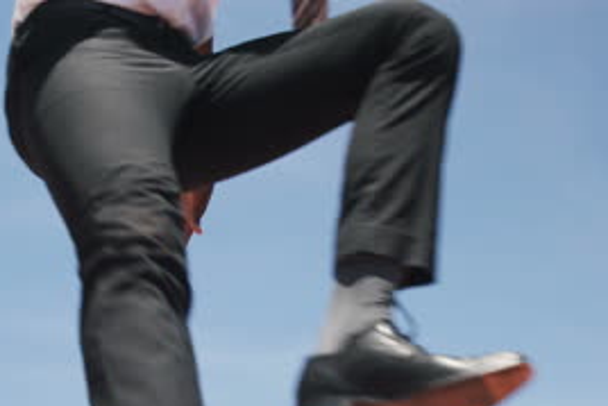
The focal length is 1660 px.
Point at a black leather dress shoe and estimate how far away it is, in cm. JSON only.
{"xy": [400, 386], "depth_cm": 192.2}
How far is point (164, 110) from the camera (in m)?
2.063
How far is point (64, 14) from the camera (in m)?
2.153
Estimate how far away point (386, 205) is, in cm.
199.1
